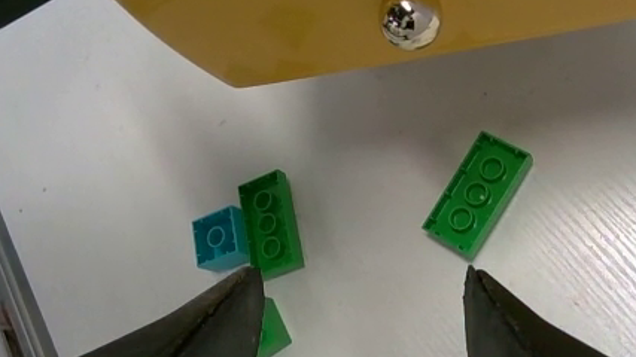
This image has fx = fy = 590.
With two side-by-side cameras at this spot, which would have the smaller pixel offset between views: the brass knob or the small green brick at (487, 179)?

the small green brick

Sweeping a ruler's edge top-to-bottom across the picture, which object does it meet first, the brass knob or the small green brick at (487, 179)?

the brass knob

